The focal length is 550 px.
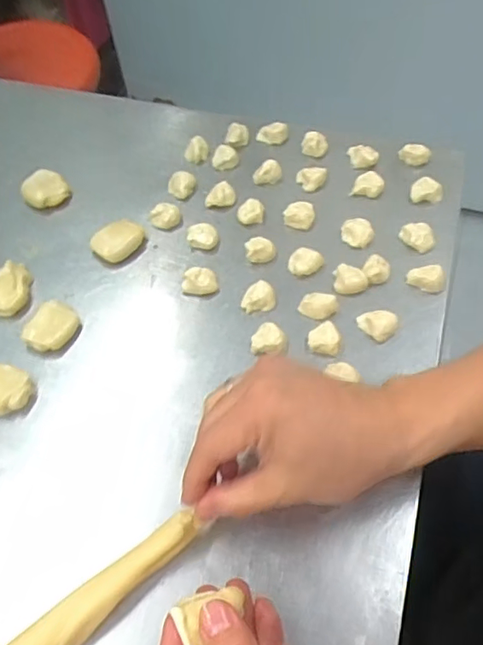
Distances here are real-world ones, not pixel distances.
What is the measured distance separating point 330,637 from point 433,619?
0.109 m

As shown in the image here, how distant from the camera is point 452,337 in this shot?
1693mm

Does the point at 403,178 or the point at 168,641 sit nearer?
the point at 168,641

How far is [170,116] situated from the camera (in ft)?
2.003

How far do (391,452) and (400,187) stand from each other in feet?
1.044

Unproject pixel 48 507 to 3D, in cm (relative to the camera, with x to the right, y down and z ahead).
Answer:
(-13.4, 12.8, 37.4)

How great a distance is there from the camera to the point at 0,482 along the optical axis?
38.7cm

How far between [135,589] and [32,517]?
9.1 cm

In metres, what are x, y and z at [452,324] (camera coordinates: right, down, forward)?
(0.657, 0.006, 1.710)

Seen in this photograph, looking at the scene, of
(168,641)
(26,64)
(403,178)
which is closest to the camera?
(168,641)

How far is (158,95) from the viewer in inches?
74.71

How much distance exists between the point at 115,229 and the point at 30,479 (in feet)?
0.744

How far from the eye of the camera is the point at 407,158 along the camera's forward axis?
0.552 metres

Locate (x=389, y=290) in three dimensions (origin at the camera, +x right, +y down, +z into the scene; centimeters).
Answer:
(12.4, -2.6, 46.1)

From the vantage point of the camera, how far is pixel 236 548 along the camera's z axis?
353 millimetres

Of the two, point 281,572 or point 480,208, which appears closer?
point 281,572

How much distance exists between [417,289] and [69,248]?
0.313m

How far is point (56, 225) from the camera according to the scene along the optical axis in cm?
52.6

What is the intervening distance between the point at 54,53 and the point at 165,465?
108.4 cm

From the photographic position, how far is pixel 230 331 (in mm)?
449

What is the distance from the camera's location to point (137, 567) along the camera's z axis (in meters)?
0.331

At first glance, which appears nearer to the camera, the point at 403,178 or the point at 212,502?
the point at 212,502

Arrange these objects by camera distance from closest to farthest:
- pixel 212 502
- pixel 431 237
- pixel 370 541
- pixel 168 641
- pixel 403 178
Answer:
pixel 168 641 < pixel 212 502 < pixel 370 541 < pixel 431 237 < pixel 403 178
